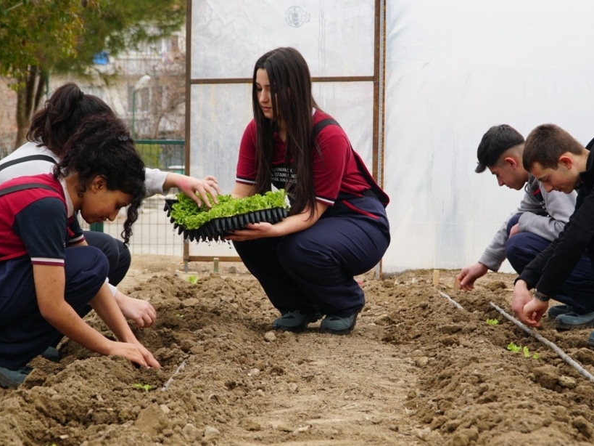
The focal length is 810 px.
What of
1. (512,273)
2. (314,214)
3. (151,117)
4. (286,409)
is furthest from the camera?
(151,117)

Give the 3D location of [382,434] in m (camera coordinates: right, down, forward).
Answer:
(0.30, 0.73, 2.78)

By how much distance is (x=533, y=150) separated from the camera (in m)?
4.04

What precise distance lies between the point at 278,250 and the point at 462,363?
1.32m

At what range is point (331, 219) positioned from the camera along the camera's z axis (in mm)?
4535

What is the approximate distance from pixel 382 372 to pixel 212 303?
192 centimetres

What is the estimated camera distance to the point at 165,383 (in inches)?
128

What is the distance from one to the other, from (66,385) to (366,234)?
206 centimetres

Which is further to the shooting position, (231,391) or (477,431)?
(231,391)

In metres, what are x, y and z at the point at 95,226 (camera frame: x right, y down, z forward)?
(-2.53, 0.04, 10.17)

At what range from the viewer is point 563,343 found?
4070 millimetres

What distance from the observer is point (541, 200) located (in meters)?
5.05

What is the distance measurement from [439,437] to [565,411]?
1.51ft

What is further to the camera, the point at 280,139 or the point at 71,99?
the point at 280,139

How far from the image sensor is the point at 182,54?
3007 cm

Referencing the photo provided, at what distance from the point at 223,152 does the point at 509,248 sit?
3590mm

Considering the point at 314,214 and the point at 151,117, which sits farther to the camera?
the point at 151,117

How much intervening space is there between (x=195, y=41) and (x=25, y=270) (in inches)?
189

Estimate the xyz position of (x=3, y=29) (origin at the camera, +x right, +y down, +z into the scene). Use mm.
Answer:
(-4719, -3106, 13080)

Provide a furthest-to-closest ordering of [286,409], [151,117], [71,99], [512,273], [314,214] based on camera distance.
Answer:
[151,117] > [512,273] > [314,214] > [71,99] > [286,409]

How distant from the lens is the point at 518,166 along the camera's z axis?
15.6ft

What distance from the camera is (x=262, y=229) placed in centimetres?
421

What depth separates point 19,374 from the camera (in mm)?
3418
